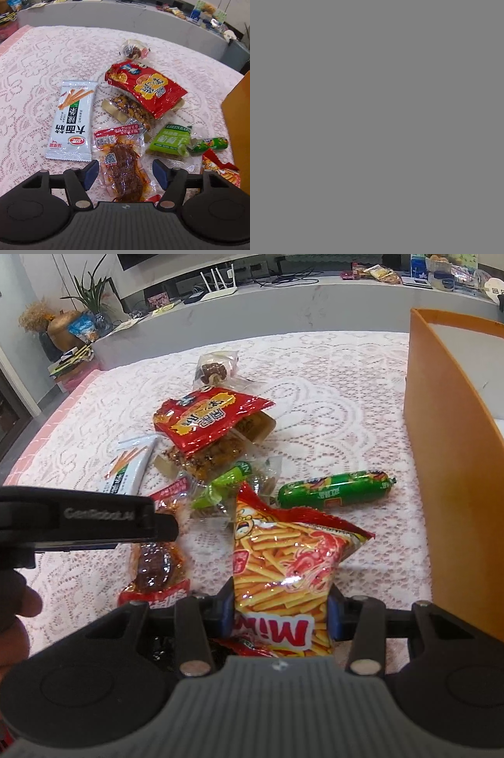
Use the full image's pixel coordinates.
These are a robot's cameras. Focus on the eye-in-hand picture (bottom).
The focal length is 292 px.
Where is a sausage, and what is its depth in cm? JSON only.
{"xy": [337, 489], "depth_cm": 20.5}
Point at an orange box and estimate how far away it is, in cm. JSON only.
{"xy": [475, 502], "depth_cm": 10.9}
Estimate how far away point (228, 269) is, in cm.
116.3
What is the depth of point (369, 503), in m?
0.22
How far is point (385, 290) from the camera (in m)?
0.99
